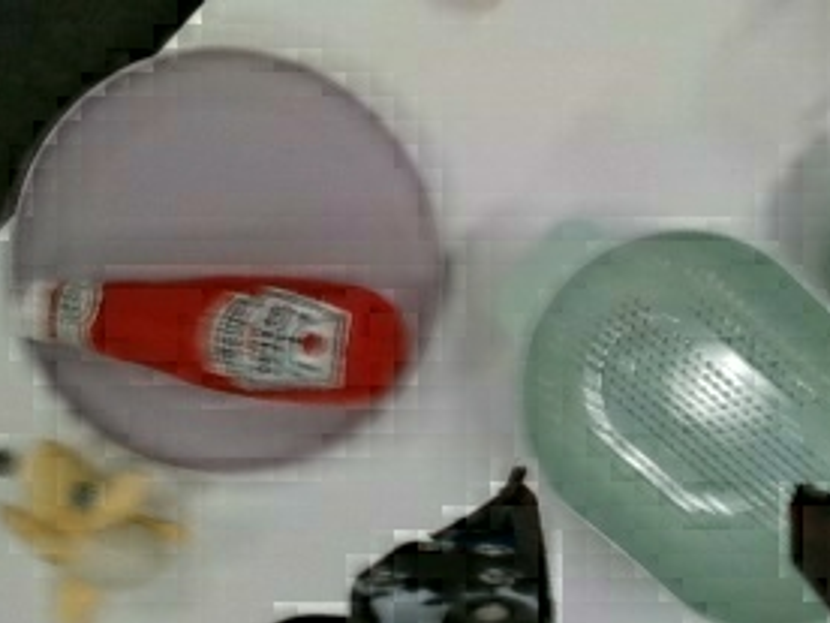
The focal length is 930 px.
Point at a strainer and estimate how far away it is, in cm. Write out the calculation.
Pixel: (726, 422)
Edges: (619, 546), (827, 308)
Span in pixels = √((827 - 619)² + (546 - 308)²) = 316 px
True span ≈ 17.6 cm
Depth = focal length · true span / span in pixels = 930 · 17.6 / 316 = 51.8 cm
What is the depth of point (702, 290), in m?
0.524
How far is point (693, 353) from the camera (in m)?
0.530
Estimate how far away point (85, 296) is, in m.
0.515
